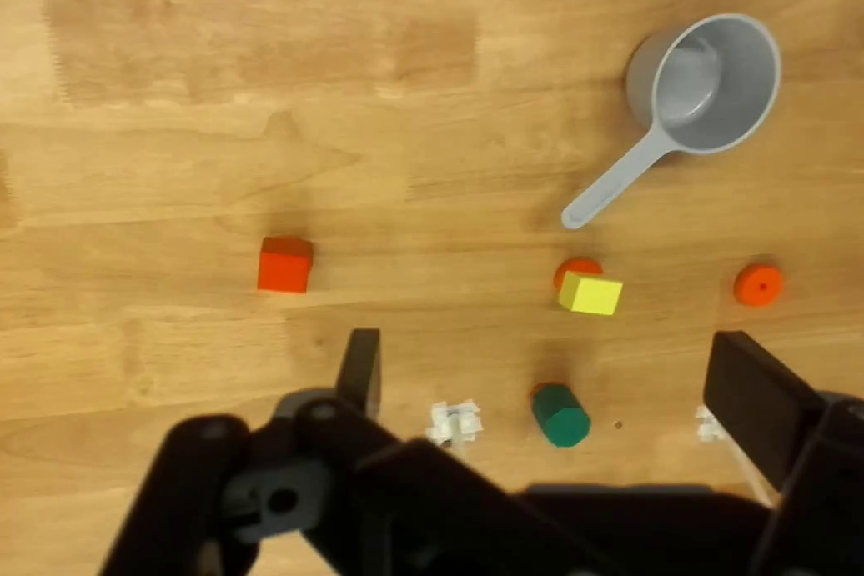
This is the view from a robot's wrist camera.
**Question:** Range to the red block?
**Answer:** 40.7cm

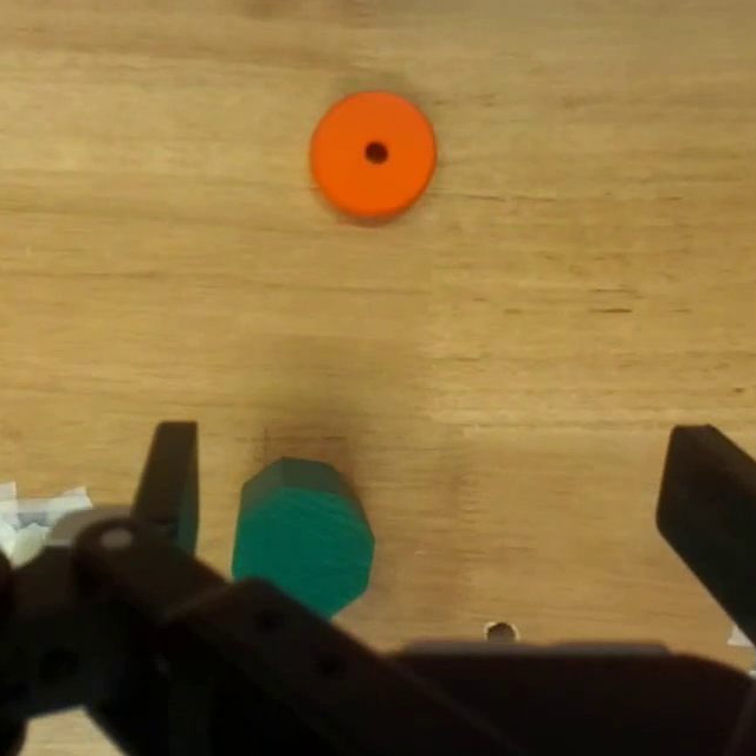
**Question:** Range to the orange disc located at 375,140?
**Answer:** 25.8cm

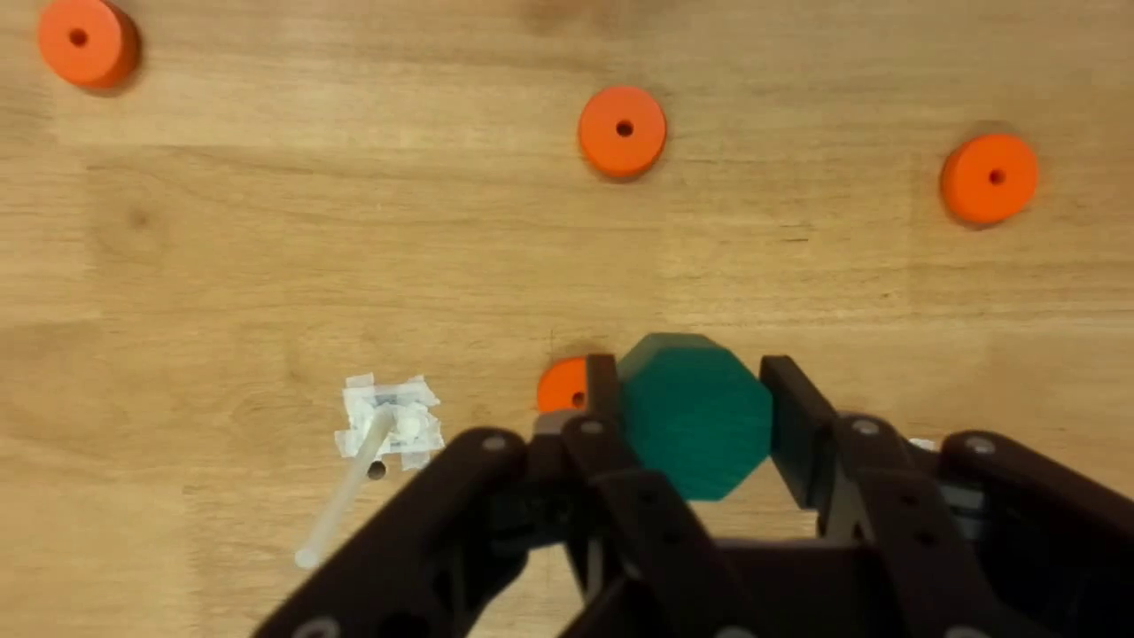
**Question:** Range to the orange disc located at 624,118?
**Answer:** 27.2cm

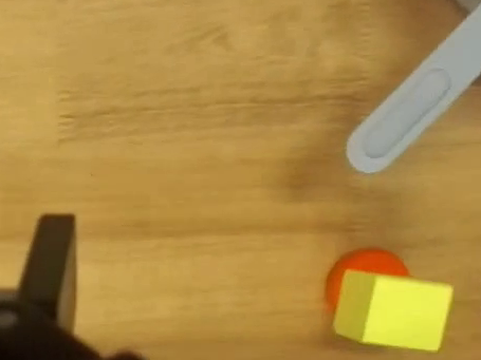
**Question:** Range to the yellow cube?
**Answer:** 31.2cm

